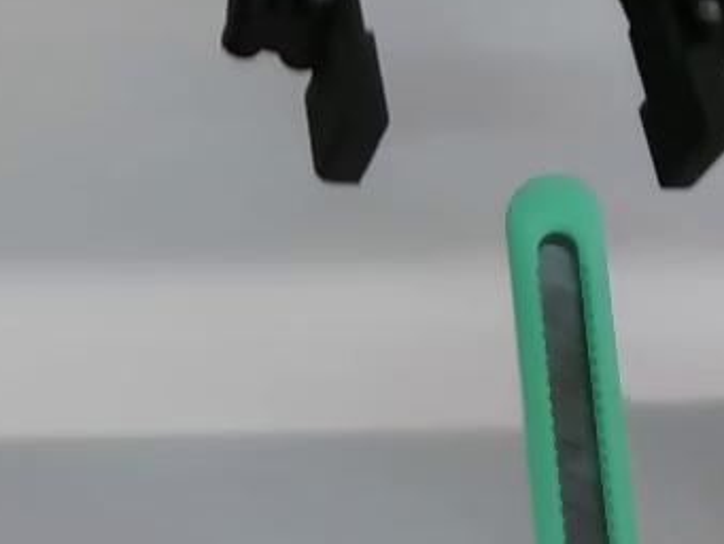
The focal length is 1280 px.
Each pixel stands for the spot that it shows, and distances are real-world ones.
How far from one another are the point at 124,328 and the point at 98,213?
0.051 meters

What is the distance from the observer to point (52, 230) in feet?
1.379

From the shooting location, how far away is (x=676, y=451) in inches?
14.92

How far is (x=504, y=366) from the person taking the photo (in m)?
0.396

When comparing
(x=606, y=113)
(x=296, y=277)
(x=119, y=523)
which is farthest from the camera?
(x=606, y=113)

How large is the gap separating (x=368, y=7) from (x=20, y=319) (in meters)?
0.198

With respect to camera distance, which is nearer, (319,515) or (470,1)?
(319,515)

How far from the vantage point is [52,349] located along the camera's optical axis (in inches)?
15.29

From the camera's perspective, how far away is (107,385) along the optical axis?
38.1 cm

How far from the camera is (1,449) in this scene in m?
0.363

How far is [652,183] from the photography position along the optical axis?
0.454 m

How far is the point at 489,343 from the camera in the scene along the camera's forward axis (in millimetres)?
401

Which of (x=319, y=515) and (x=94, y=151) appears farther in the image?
(x=94, y=151)

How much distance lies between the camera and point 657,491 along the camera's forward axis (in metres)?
0.369

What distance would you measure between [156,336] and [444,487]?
101 millimetres

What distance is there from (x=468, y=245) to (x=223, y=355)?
0.305ft

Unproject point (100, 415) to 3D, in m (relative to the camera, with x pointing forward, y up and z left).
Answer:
(0.374, -0.042, 0.077)

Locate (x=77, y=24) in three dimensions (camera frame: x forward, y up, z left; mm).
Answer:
(491, 94, 109)

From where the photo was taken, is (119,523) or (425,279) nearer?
(119,523)

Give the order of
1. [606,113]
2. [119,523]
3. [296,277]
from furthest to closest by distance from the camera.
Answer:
[606,113] > [296,277] > [119,523]

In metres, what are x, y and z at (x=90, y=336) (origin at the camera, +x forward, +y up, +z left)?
(0.393, -0.020, 0.084)
